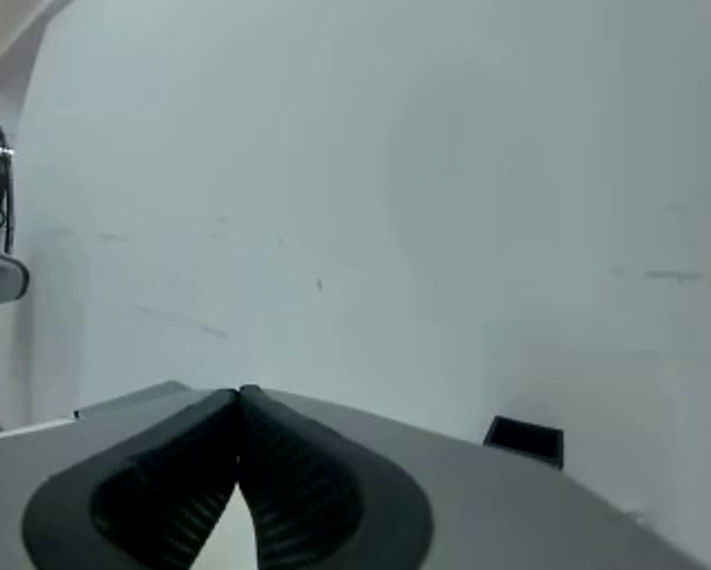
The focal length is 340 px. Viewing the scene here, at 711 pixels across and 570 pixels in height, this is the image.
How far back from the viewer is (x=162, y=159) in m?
0.633

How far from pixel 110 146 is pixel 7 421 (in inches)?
54.14

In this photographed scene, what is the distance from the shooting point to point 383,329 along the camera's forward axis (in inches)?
20.00

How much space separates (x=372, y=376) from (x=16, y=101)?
2.450m

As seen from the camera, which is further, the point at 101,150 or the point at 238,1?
the point at 101,150

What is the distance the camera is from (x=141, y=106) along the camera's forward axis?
65.6 centimetres

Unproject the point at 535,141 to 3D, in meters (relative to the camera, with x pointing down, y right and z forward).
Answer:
(-0.179, 0.255, 0.441)

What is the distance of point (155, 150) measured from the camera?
0.639 metres

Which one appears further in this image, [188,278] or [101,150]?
[101,150]

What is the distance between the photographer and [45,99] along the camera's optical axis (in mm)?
854

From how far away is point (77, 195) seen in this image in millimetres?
747

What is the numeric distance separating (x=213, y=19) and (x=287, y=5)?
0.694ft

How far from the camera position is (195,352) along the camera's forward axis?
2.001 feet

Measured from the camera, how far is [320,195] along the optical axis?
52.8cm

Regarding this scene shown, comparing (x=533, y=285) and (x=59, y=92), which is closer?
(x=533, y=285)

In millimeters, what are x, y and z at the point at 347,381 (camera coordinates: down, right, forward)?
(144, -8, 524)

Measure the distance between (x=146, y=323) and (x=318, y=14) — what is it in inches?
29.21

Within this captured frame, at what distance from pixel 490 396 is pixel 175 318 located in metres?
0.564

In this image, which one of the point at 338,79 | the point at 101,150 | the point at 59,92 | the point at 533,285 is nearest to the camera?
the point at 533,285

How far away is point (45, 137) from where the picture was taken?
838mm

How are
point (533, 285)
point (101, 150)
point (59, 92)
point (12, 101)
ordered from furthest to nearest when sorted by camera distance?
point (12, 101)
point (59, 92)
point (101, 150)
point (533, 285)

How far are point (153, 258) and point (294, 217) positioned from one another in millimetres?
354

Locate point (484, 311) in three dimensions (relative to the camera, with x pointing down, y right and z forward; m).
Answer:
(0.037, 0.170, 0.471)
